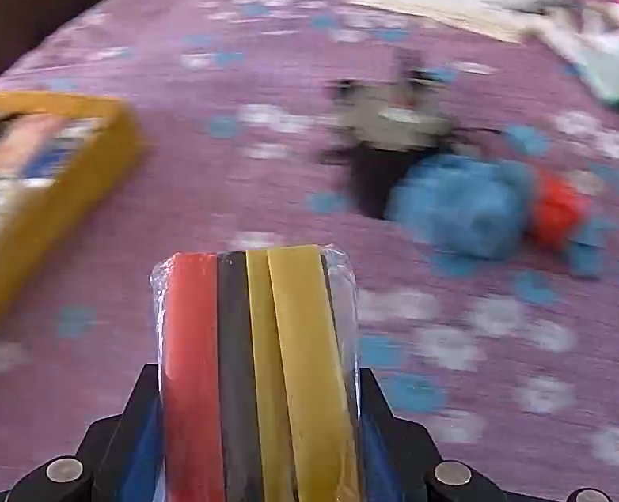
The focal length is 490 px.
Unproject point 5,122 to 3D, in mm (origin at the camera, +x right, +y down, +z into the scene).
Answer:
(-261, -113, 351)

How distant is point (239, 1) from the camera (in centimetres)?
51.0

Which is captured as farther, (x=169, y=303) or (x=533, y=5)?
(x=533, y=5)

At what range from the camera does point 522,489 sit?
0.161m

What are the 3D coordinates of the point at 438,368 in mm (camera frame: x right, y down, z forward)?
(57, 50, 202)

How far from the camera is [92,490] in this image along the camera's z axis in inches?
2.70

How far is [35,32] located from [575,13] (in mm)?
1480

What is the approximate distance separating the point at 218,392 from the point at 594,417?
0.164m

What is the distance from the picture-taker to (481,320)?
0.700ft

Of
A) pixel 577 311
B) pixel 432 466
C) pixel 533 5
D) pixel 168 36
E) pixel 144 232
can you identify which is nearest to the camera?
pixel 432 466

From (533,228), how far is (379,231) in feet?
0.266

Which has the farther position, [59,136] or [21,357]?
[59,136]

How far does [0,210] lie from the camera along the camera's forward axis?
0.274 metres

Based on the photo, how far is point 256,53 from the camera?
15.75 inches

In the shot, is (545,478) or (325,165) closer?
(545,478)

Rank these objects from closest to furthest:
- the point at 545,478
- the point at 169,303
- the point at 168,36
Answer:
the point at 169,303 < the point at 545,478 < the point at 168,36

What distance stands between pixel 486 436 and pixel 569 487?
0.141ft

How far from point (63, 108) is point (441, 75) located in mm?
295

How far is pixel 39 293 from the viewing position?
25.8 cm

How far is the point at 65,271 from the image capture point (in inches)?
10.46

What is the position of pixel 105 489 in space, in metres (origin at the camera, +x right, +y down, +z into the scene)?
(-0.033, 0.040, 0.068)

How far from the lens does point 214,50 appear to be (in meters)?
0.419

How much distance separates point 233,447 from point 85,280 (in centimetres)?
20.1
